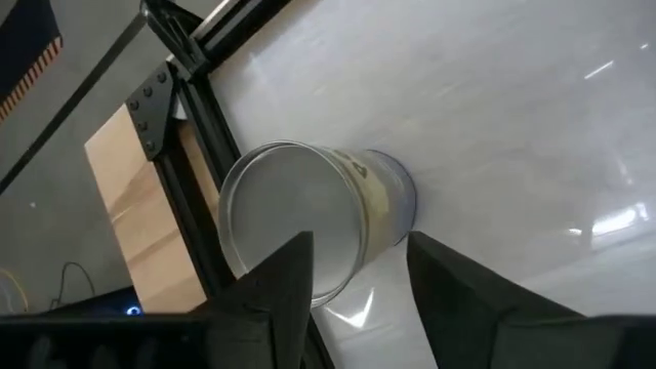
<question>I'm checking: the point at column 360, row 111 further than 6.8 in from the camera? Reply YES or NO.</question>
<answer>YES.</answer>
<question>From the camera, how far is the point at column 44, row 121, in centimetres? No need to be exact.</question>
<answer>183 cm.</answer>
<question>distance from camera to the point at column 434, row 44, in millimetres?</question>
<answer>194 mm.</answer>
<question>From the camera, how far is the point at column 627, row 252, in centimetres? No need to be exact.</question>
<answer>16 cm.</answer>
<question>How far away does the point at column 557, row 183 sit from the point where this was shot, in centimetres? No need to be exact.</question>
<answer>17 cm.</answer>
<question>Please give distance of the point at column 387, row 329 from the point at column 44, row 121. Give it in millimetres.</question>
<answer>2348 mm.</answer>
